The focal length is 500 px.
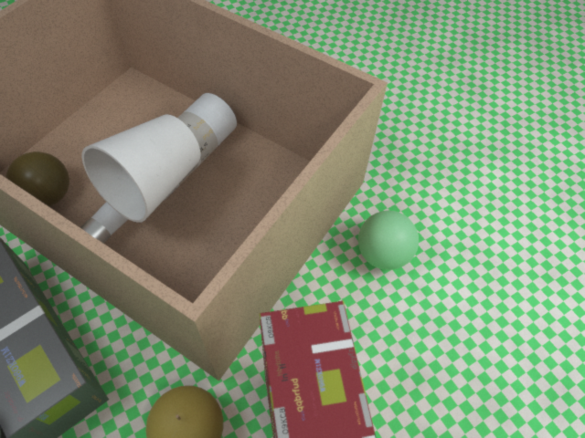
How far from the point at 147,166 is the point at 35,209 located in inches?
4.37

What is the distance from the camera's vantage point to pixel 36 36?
57.9 cm

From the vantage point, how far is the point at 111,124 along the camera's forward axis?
67.6 cm

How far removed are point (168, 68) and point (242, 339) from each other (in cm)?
39.5

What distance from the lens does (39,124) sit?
0.65 metres

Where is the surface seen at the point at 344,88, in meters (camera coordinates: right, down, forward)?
(0.054, -0.137, 0.519)

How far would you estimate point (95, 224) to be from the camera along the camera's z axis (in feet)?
1.77

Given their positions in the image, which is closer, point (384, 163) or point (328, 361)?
point (328, 361)

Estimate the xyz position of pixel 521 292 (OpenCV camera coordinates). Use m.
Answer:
(0.259, 0.083, 0.561)

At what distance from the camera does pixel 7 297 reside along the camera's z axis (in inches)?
18.48

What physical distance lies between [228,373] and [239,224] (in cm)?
17.6

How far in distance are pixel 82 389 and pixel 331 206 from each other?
0.30 m

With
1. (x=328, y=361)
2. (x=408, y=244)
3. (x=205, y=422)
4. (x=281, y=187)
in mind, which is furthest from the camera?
(x=281, y=187)

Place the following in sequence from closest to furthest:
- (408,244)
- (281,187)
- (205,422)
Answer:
1. (205,422)
2. (408,244)
3. (281,187)

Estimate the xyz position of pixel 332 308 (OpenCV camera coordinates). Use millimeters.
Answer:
(28, 63, 348)

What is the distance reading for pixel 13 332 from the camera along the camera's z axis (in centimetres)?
45.2

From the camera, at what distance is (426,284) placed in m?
0.56

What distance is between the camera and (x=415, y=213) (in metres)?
0.61

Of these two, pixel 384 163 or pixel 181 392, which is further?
pixel 384 163

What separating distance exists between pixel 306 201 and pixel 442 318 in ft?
0.71

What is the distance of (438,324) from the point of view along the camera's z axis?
53.8 cm

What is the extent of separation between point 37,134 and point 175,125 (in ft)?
0.82
